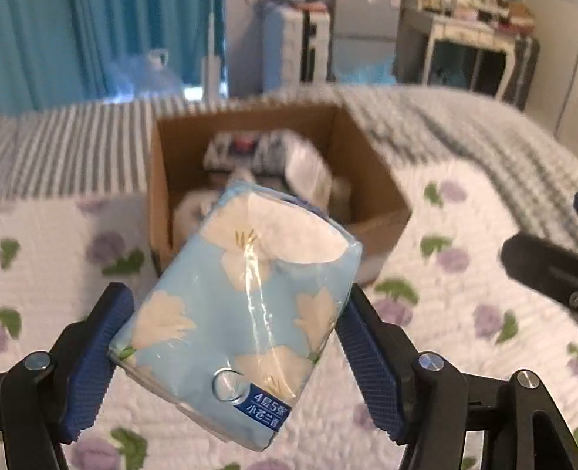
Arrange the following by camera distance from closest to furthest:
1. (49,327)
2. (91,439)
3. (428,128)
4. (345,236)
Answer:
(345,236), (91,439), (49,327), (428,128)

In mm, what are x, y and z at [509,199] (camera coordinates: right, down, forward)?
(339, -43, 477)

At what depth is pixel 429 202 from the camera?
46.1cm

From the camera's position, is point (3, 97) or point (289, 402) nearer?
point (289, 402)

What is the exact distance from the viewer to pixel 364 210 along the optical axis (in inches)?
14.96

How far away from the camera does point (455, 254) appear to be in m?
0.405

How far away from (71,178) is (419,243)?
0.460m

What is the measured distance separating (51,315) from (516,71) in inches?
108.53

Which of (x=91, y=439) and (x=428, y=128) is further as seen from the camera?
(x=428, y=128)

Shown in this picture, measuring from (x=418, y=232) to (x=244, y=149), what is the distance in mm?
232

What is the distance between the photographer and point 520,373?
7.7cm

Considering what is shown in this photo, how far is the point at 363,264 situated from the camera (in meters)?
0.325

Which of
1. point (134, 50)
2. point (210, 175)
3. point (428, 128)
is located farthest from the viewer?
point (134, 50)

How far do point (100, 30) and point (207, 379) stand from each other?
2240 mm

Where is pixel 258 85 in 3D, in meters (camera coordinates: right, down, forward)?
(-0.175, -0.939, 2.146)

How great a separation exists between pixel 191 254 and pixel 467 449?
28.9 centimetres

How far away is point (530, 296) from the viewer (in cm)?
37.7

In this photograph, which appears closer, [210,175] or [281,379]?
[281,379]

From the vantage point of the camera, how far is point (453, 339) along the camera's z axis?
1.087ft

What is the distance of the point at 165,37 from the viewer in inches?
71.70

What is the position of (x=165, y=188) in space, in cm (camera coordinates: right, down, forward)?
(-13.4, -5.0, 37.6)

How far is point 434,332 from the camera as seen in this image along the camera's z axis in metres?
0.336

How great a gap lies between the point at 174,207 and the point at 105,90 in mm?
1981
